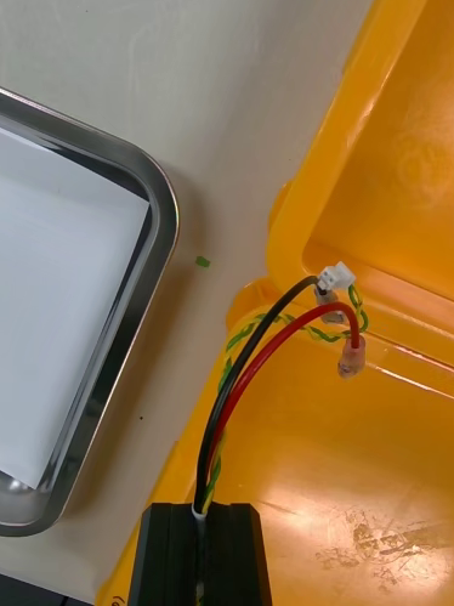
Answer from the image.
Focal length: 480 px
Point (100, 125) is how far from the camera?
246 mm
What's the camera's distance to point (47, 305)?
275 mm
Compute the depth of point (452, 329) in camera coordinates.
231 mm
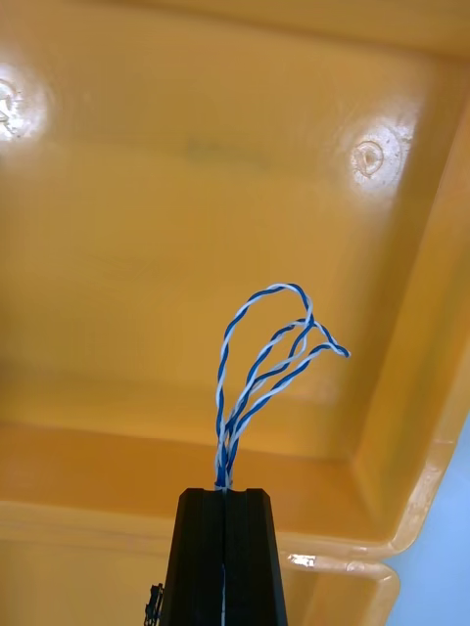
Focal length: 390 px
Point (388, 92) is how far from the camera?
214 mm
What's the camera's distance to point (365, 452)?
285 mm
Compute the depth of point (342, 76) in camera coordinates.
211 mm
